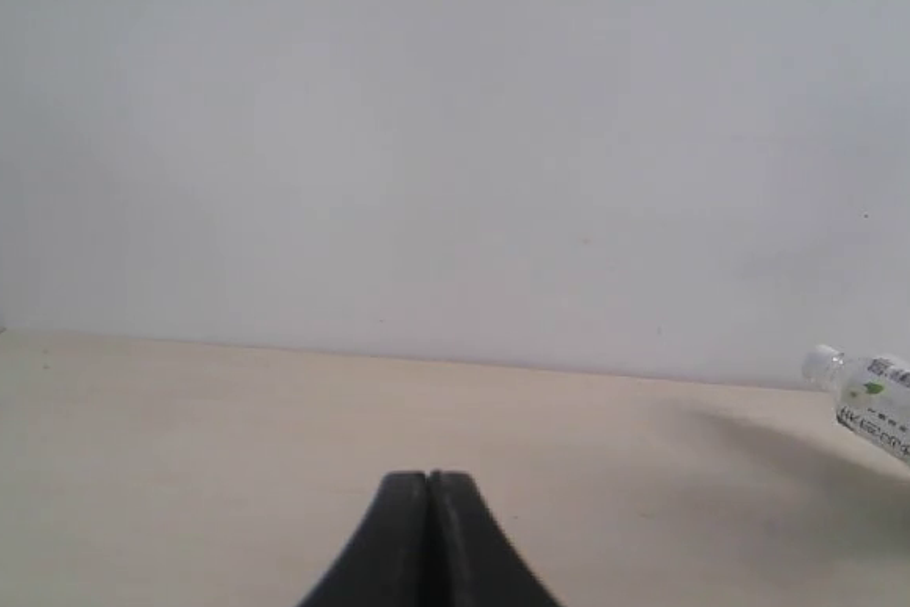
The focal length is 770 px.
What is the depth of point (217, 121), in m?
0.62
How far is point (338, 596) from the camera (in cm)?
8.0
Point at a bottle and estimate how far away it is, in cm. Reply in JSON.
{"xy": [880, 392], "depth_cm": 57.1}
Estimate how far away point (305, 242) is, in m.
0.67
